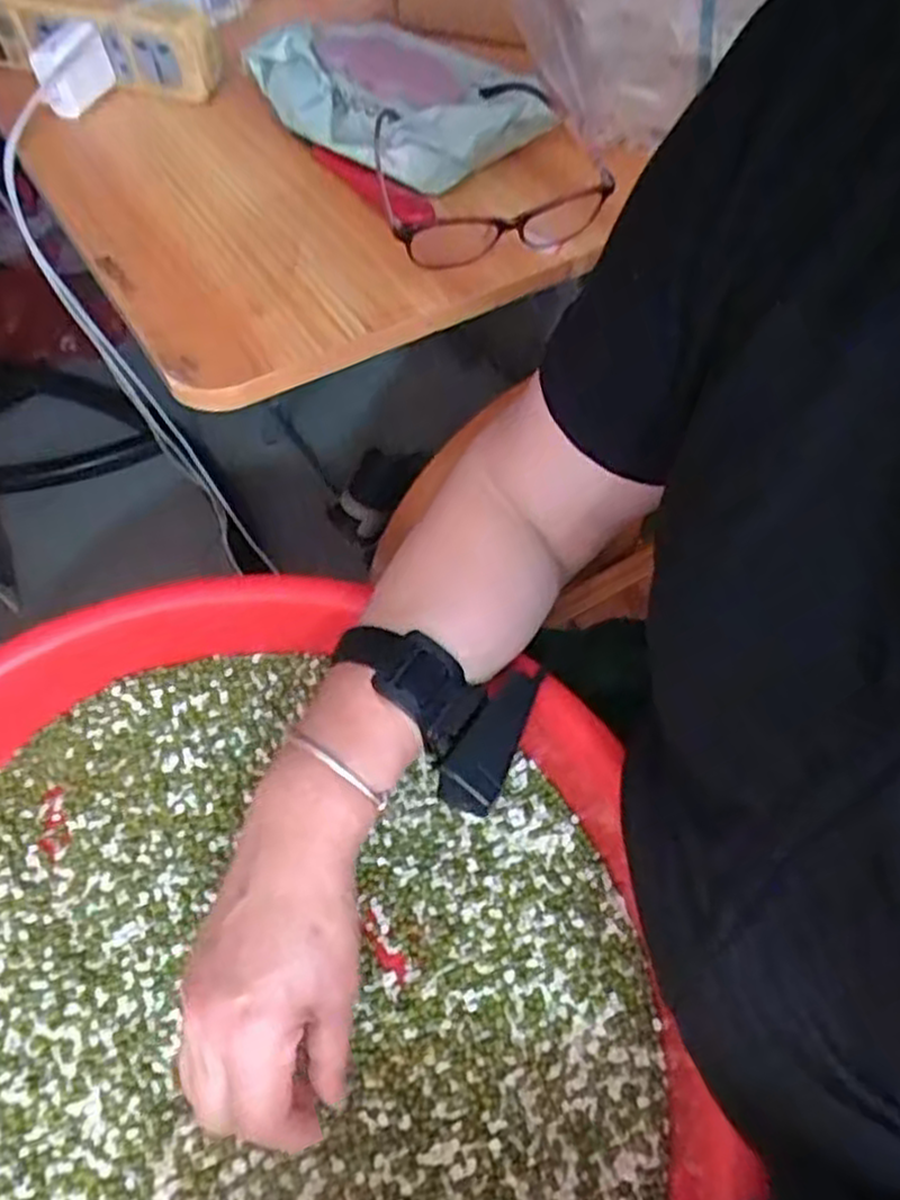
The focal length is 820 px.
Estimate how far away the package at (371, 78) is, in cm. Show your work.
Opposite edges: (247, 48), (519, 148)
Physical span ~ 20.0 cm
Apparent span = sqrt((519 - 247)**2 + (148 - 48)**2) = 290 px
Distance from the camera = focal length * physical span / apparent span = 820 * 20.0 / 290 = 56.6 cm
